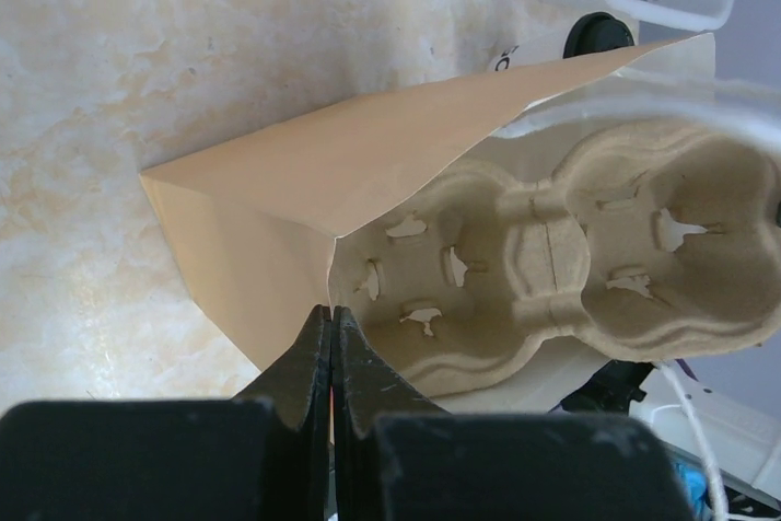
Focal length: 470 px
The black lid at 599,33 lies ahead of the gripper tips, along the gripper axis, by 33.4 cm.
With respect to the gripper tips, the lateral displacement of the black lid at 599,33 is 23.3 cm to the right.
